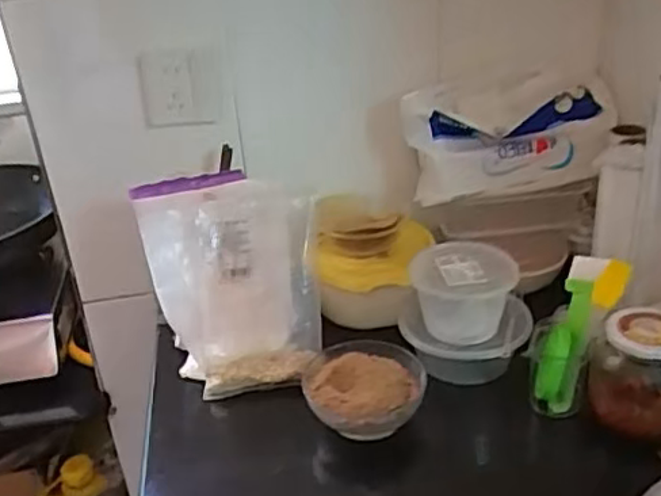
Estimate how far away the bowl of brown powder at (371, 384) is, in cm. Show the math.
Edge pixels: (301, 385), (426, 385)
Real span ≈ 12.6 cm
Span in pixels = 426 - 301 = 125 px
Focal length ≈ 760 px
Distance from the camera = focal length × real span / span in pixels = 760 × 12.6 / 125 = 76.6 cm
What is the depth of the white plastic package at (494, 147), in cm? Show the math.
Edge pixels: (408, 145), (617, 114)
Real span ≈ 24.0 cm
Span in pixels = √((617 - 408)² + (145 - 114)²) = 211 px
Distance from the camera = focal length × real span / span in pixels = 760 × 24.0 / 211 = 86.4 cm
